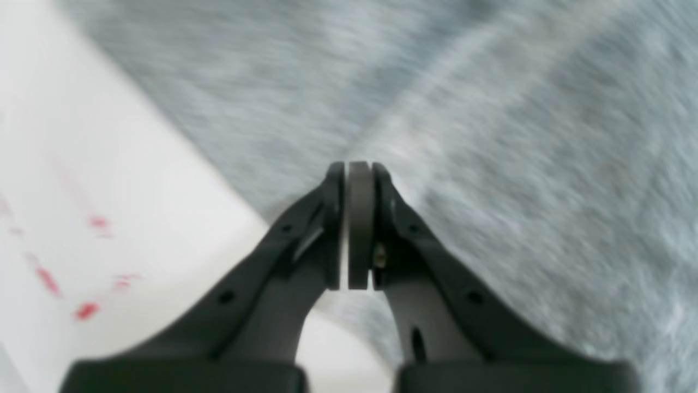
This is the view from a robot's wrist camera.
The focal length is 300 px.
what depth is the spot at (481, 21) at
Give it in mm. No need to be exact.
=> 115
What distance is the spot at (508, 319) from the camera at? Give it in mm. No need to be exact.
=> 57
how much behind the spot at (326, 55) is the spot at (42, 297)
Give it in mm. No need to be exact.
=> 81
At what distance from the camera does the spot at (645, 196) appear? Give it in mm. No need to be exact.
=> 111
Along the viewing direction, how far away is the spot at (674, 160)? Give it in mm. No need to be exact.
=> 107
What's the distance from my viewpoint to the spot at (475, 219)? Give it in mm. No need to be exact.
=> 128
